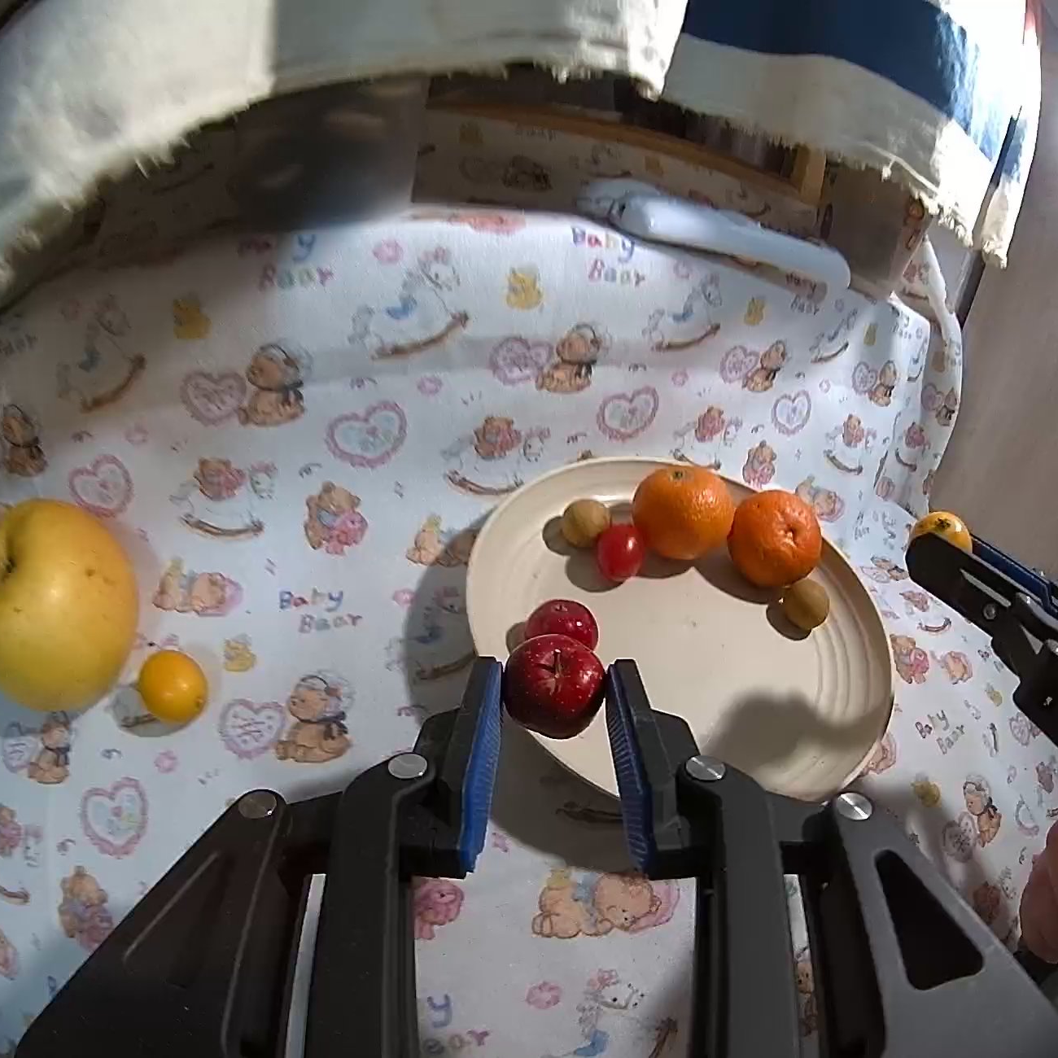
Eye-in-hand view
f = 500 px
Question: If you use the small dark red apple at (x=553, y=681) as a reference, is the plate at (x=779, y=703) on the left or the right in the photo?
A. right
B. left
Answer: A. right

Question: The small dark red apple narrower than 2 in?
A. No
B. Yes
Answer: B. Yes

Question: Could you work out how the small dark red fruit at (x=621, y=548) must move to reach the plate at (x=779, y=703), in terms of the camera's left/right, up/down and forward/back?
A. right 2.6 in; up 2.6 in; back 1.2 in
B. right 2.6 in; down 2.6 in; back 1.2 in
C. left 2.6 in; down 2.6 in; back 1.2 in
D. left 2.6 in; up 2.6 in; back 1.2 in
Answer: B. right 2.6 in; down 2.6 in; back 1.2 in

